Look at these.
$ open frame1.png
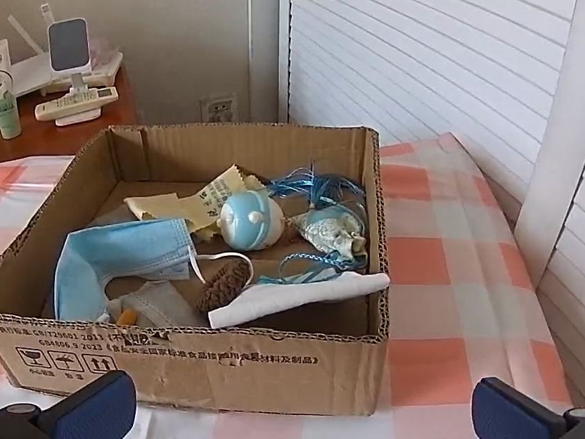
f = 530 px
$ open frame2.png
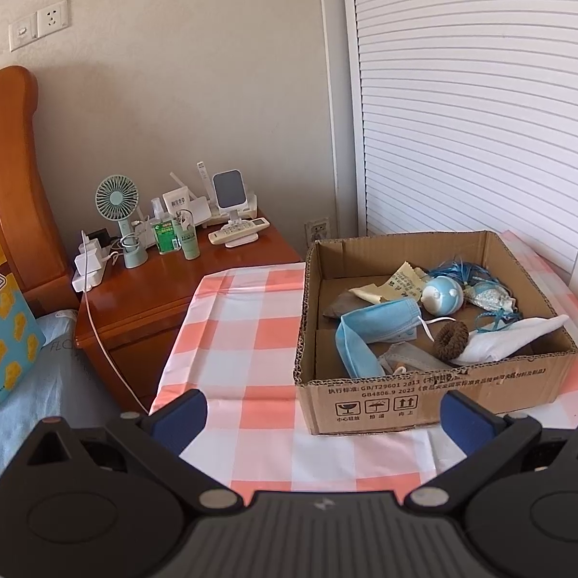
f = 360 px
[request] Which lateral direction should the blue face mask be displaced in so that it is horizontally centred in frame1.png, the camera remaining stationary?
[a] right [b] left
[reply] a
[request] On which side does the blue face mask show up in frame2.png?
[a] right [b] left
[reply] a
